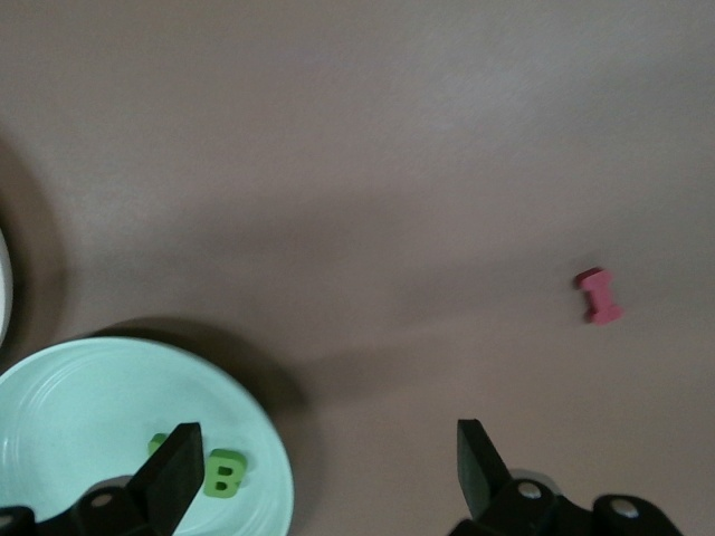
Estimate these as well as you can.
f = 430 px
Query: Depth to the dark red letter located at (x=598, y=297), please.
A: 25.0 cm
B: 47.7 cm
Result: A: 25.0 cm
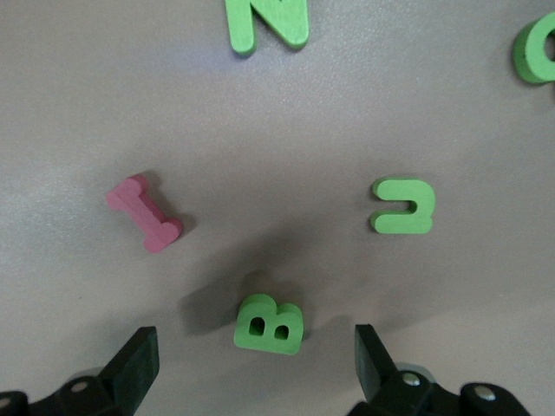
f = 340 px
Query: Depth to the green round letter located at (x=538, y=52), please.
A: 30.6 cm
B: 19.3 cm
C: 12.2 cm
Result: C: 12.2 cm
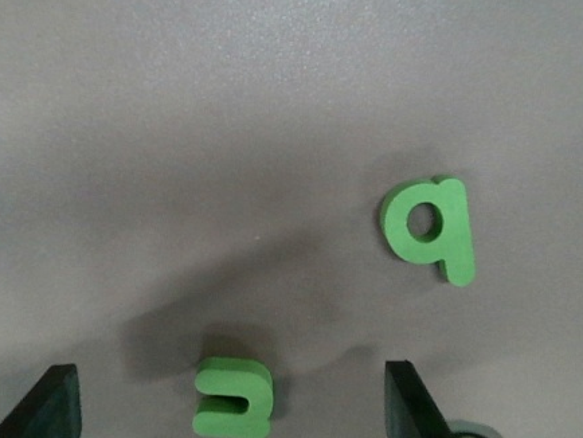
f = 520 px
Query: Depth to the green letter located at (x=234, y=398), please.
A: 30.9 cm
B: 16.9 cm
C: 5.1 cm
D: 9.2 cm
Result: B: 16.9 cm
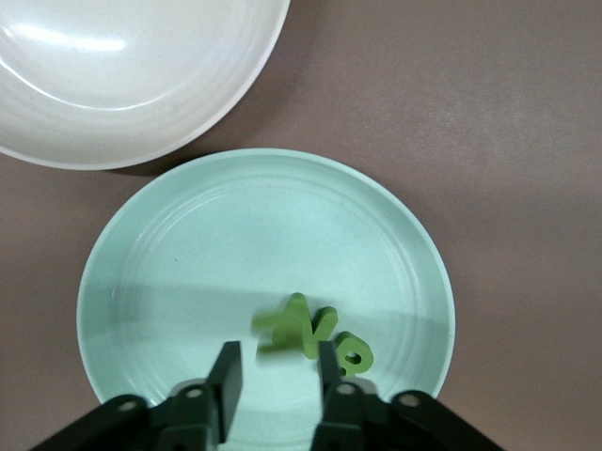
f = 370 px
Query: Depth to the mint green plate located at (x=189, y=255), please.
A: 20.6 cm
B: 37.4 cm
C: 6.2 cm
D: 11.3 cm
Result: A: 20.6 cm
